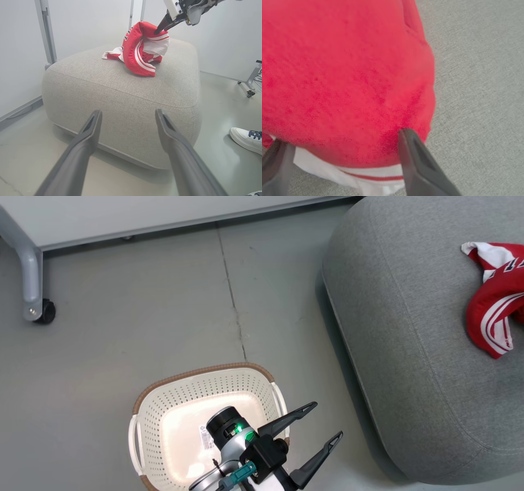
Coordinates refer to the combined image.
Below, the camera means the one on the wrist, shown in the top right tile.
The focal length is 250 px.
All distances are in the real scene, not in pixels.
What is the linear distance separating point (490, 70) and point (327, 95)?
195 millimetres

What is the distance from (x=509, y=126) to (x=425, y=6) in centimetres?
13.0

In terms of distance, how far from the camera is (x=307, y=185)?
0.160 metres

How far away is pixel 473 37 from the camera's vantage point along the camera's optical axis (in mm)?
260

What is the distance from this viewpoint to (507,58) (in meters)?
0.266

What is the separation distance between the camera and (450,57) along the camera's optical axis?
0.790ft

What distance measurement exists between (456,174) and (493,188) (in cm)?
3.6

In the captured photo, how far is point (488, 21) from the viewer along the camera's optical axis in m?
0.273

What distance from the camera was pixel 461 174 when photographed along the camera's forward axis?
213mm

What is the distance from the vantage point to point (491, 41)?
0.876 ft

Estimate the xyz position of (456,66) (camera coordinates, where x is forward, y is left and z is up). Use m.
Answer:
(0.241, -0.055, 0.029)

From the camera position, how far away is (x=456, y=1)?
0.871 ft

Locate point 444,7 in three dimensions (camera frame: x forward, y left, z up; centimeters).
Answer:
(25.7, -4.8, 8.8)
